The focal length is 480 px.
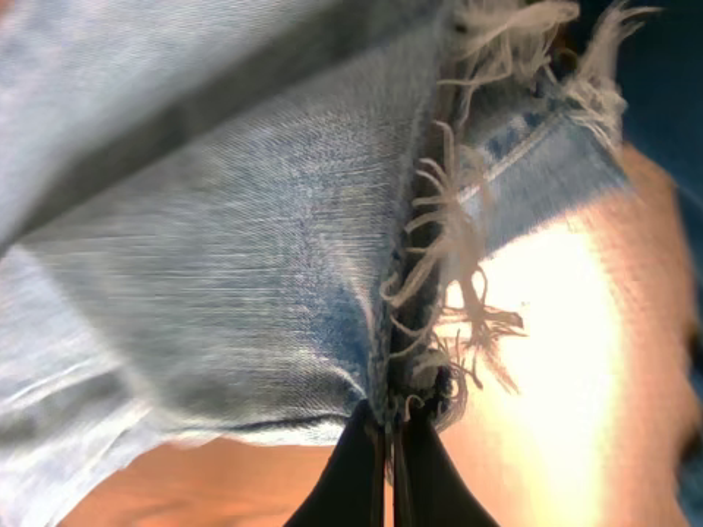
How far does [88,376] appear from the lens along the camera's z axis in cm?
24.6

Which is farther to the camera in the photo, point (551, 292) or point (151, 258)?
point (151, 258)

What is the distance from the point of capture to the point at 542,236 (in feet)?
0.422

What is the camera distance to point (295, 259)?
0.531 ft

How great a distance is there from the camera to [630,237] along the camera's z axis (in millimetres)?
120

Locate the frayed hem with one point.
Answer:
(450,233)

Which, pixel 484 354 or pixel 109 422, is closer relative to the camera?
pixel 484 354

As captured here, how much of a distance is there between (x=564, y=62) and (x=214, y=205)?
0.382 feet

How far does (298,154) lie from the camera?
0.143 metres

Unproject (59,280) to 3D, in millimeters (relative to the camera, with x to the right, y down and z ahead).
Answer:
(-127, 7, 216)

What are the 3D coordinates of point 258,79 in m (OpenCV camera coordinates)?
(-0.026, -0.052, 0.137)

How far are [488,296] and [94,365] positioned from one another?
7.69 inches

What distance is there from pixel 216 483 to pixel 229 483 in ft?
0.036

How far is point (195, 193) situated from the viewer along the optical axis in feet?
0.545

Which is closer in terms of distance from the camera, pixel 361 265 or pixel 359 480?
pixel 359 480

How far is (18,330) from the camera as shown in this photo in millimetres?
247

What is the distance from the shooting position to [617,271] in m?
0.126

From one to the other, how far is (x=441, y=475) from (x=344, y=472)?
0.013 metres
